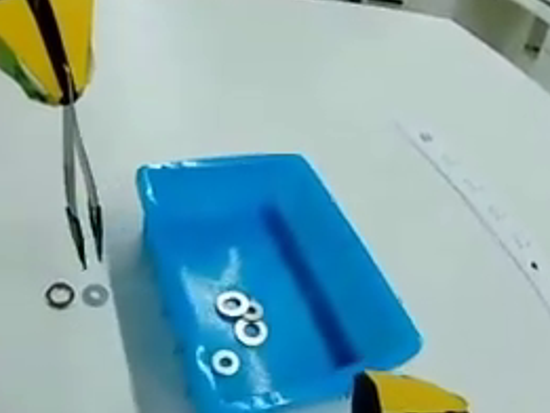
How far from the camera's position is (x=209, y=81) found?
1.584 feet

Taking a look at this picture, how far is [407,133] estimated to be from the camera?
19.90 inches

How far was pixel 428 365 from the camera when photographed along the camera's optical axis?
0.280 meters

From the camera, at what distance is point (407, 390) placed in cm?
9.5

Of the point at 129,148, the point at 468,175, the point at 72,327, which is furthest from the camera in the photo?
the point at 468,175

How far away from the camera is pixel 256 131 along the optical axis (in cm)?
42.9

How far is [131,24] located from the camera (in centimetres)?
56.5

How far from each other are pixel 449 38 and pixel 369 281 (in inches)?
33.53

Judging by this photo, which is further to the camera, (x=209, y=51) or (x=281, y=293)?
(x=209, y=51)

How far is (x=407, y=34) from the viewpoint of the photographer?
829mm

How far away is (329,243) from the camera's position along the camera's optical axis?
293 millimetres

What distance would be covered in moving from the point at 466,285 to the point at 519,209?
17.0 centimetres

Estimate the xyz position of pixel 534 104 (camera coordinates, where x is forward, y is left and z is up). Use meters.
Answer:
(0.757, -0.523, 0.183)

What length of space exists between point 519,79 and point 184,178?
0.875 metres

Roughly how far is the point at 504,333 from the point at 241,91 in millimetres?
361

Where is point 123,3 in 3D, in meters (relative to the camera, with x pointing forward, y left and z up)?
(0.626, 0.229, 0.325)

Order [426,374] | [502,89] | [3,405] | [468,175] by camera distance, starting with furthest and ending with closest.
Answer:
[502,89] > [468,175] > [426,374] > [3,405]

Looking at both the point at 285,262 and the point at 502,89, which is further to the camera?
the point at 502,89

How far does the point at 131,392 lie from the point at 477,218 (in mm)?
357

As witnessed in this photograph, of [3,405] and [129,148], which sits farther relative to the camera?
[129,148]

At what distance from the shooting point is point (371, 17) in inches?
33.55

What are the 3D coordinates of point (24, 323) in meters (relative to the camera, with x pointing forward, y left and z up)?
(0.222, 0.141, -0.071)

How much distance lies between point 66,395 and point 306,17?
71.5 centimetres
